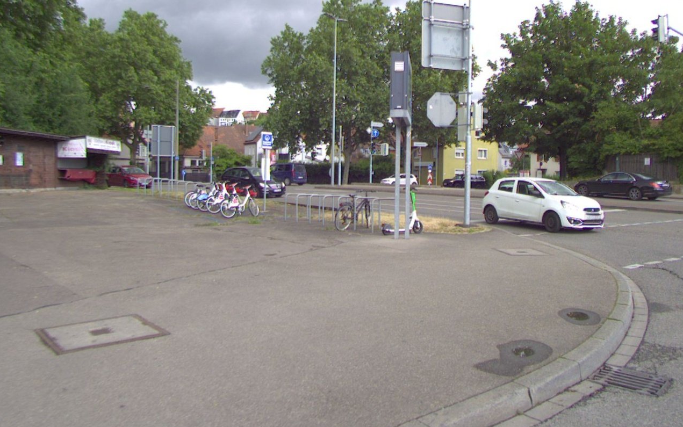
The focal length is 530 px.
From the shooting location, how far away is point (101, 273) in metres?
7.65

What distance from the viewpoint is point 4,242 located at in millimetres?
10783

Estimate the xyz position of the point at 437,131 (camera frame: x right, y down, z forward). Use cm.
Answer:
(1047, -860, 5741)

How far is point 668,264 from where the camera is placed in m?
9.48

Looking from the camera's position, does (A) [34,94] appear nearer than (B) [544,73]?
Yes

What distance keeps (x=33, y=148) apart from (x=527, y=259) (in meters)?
25.4

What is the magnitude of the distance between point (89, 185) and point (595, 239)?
2822 centimetres

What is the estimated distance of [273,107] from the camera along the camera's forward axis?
6059cm

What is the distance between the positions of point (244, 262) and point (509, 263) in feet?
14.4

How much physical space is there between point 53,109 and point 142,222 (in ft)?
61.7

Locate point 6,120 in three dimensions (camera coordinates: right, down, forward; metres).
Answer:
(-16.80, -4.53, 26.64)

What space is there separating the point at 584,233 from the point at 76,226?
13.5m

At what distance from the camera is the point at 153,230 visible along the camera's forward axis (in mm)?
13598

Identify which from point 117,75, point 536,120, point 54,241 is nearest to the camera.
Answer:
point 54,241

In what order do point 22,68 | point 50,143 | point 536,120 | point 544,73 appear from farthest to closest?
1. point 544,73
2. point 536,120
3. point 22,68
4. point 50,143

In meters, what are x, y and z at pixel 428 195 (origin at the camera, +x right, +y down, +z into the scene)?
(4.54, -0.90, 27.96)

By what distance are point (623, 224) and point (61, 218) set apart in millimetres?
17160

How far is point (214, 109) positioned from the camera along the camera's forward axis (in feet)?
229

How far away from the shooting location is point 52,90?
31.2 meters

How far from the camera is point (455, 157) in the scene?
7290cm

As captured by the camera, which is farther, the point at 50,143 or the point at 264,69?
the point at 264,69

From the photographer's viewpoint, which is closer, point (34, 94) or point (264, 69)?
point (34, 94)

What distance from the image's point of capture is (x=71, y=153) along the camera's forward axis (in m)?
28.2
